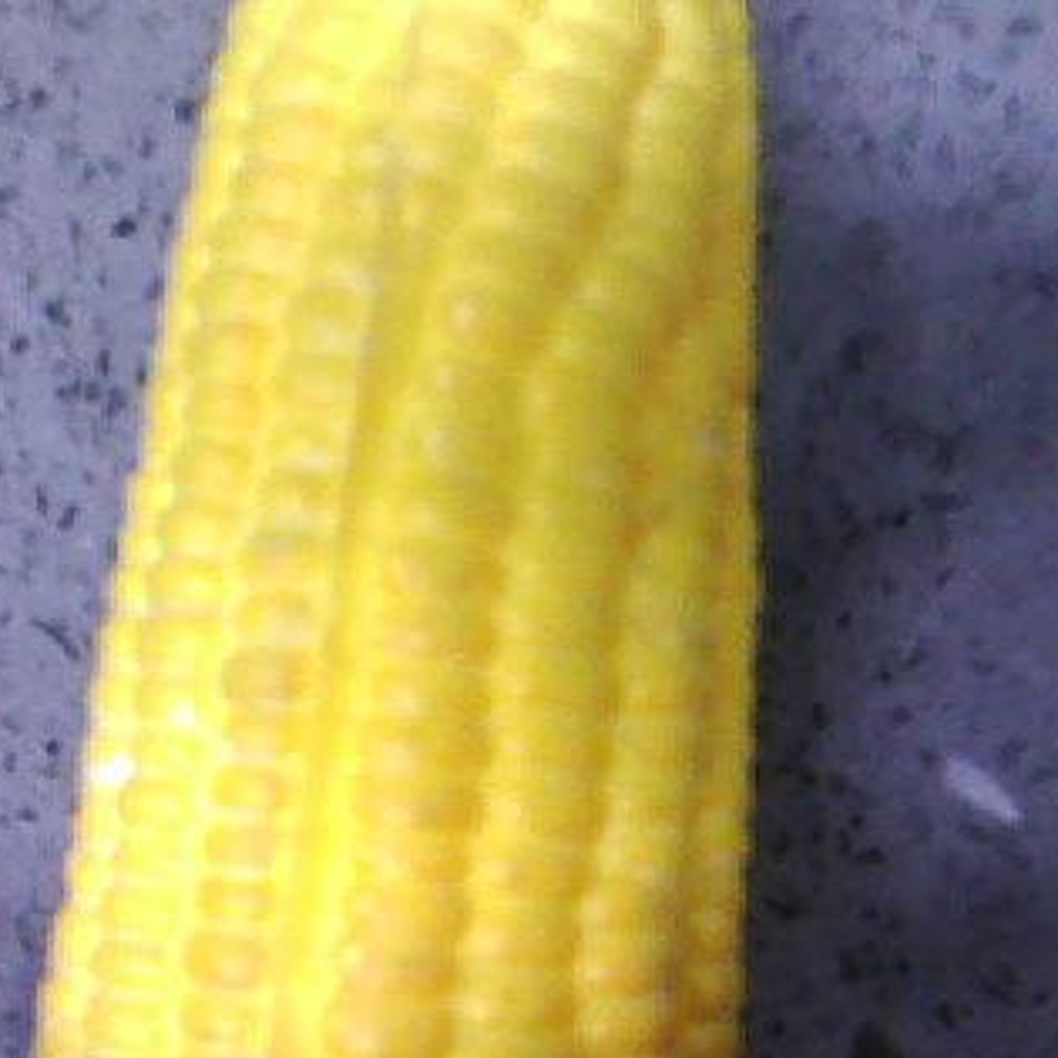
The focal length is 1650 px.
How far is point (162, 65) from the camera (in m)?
0.156
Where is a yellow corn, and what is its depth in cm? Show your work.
Position in the image: (391, 1026)
Edge pixels: (87, 780), (742, 840)
Size in pixels = √((742 - 87)² + (840 - 780)²) = 658 px
Real size ≈ 4.5 cm
Depth = focal length · real size / size in pixels = 1650 · 4.5 / 658 = 11.3 cm
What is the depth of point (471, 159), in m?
0.110
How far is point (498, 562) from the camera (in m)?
0.106
